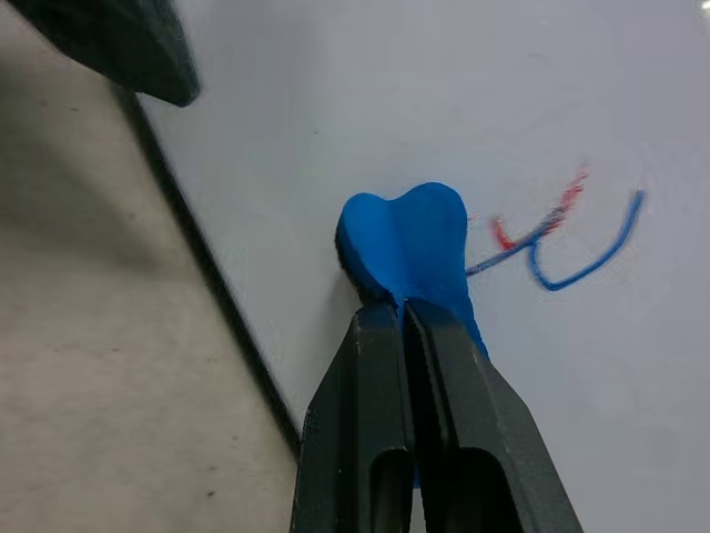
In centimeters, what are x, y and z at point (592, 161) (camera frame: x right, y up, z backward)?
(6.5, 2.8, -11.5)

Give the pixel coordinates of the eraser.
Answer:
(404, 251)

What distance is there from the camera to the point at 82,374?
11.1 cm

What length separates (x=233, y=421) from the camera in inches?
5.04

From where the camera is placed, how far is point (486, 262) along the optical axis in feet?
0.401

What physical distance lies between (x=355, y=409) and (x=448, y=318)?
2.7 centimetres

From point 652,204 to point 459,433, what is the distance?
8.9 cm

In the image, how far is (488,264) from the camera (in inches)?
4.81

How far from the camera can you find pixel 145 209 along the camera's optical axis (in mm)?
147

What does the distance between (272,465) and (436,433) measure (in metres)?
0.082

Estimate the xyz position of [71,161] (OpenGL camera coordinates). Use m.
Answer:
(-0.088, 0.033, -0.138)

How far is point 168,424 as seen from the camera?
0.387ft

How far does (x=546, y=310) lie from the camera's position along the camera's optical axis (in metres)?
0.116

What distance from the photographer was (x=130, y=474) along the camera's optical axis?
0.107 meters

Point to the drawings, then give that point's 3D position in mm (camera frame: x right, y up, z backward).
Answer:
(536,238), at (51, 8, -118)
